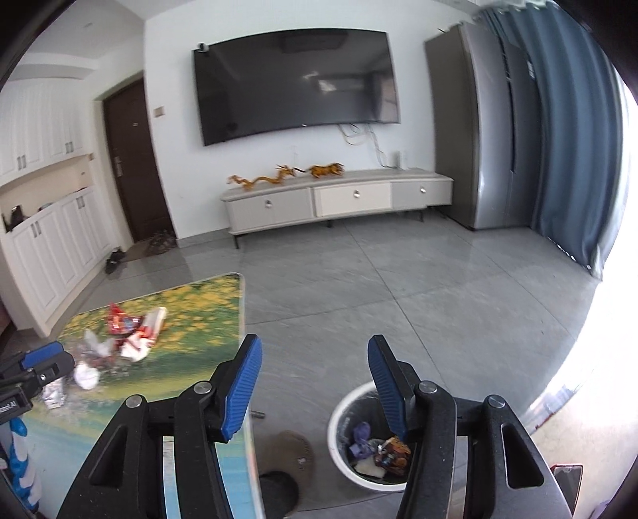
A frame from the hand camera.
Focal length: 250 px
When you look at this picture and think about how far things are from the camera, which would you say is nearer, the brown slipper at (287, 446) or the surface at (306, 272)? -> brown slipper at (287, 446)
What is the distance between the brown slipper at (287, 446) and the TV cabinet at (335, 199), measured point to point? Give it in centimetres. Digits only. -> 153.7
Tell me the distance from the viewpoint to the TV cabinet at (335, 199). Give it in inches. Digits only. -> 66.5
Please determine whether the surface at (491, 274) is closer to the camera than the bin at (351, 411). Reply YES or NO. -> NO
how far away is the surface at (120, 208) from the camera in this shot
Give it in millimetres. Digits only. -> 2173
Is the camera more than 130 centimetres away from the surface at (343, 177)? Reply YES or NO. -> YES
